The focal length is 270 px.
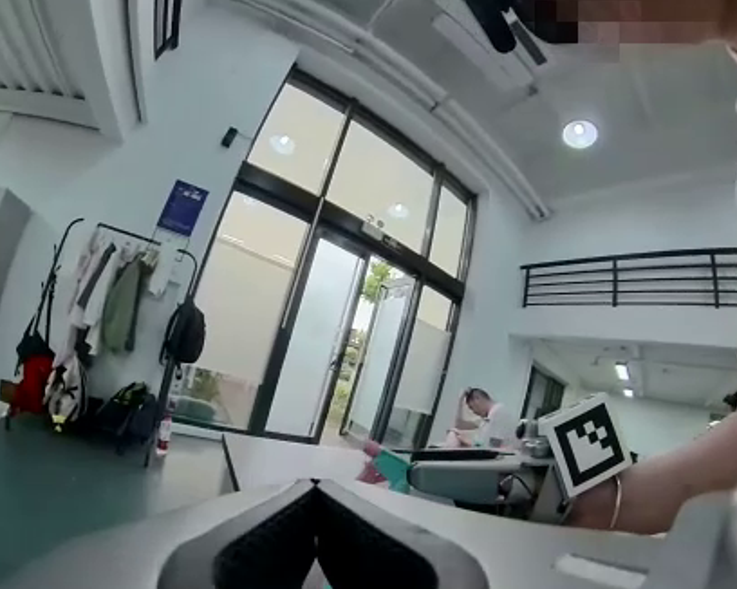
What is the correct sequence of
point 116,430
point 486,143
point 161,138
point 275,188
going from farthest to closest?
point 486,143, point 275,188, point 161,138, point 116,430

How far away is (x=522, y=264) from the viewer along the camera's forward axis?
4954 millimetres

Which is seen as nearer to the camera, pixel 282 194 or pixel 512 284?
pixel 282 194

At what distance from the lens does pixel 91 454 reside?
0.95 m

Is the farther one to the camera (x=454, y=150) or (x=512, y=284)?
(x=512, y=284)

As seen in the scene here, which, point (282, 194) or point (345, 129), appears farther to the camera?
point (345, 129)

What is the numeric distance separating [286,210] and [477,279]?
2915 millimetres

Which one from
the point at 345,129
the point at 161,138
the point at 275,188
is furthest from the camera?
the point at 345,129

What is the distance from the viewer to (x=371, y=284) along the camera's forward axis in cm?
358.8

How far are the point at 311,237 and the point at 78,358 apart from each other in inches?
91.03

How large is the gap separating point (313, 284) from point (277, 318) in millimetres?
541

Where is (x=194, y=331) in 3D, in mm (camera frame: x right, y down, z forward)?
(-1176, 219, 1606)

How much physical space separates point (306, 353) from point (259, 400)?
68.7 cm

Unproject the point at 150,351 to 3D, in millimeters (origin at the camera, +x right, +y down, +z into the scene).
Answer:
(-1620, 373, 1615)

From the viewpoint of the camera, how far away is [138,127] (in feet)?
5.57

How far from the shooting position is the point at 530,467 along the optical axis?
0.648 feet

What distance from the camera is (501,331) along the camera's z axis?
4.40 meters

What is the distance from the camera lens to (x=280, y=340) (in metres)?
2.55

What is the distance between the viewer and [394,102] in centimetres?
339.6

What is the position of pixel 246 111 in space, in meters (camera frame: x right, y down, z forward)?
(-1.079, -1.829, 2.312)

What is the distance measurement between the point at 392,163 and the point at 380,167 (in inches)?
10.30

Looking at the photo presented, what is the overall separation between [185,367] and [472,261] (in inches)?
164.15

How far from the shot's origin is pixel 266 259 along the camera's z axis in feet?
8.47
